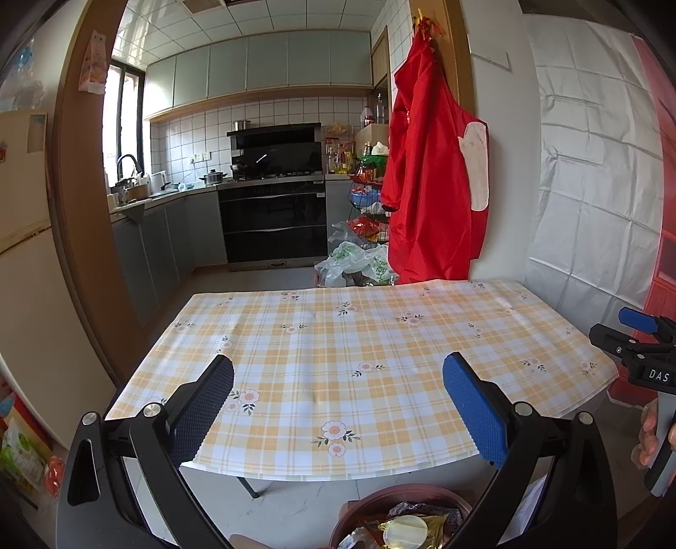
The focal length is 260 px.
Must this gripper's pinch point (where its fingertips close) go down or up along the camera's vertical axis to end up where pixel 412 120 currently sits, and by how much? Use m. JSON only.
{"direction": "up", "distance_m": 0.523}

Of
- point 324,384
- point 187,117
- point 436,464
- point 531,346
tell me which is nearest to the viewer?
point 436,464

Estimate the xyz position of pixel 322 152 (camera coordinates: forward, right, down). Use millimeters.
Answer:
(2295, -132, -1246)

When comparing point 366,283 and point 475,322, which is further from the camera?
point 366,283

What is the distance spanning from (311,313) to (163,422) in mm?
645

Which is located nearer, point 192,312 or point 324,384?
point 324,384

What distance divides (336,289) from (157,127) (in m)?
2.81

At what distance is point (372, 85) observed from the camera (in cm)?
185.1

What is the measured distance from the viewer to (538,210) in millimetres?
752

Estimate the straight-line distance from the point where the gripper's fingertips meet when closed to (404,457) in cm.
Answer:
31.8

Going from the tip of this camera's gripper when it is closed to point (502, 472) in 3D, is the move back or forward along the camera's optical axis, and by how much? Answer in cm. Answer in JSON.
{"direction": "back", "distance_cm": 8.7}

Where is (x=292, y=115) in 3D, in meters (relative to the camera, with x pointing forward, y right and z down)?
(2.189, -0.435, -1.651)

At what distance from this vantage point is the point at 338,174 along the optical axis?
6.785 feet

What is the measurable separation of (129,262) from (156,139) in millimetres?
1817

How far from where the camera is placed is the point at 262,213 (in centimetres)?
206.5

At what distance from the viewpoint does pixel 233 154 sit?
2.19 metres

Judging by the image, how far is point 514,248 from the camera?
0.83 m

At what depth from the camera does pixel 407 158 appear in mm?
722

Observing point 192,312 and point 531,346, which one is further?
point 192,312

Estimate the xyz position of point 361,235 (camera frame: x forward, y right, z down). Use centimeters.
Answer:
(165.0, 16.2, -29.7)

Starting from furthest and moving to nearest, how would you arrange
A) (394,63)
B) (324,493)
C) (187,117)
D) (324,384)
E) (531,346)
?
1. (187,117)
2. (394,63)
3. (324,493)
4. (531,346)
5. (324,384)

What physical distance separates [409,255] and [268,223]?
1542mm

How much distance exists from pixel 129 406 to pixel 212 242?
1.95 meters

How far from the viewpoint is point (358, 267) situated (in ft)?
4.78

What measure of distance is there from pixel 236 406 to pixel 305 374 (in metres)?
0.15

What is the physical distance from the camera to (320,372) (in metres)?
0.50

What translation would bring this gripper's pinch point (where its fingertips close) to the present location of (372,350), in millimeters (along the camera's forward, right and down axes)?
(430, 81, 119)
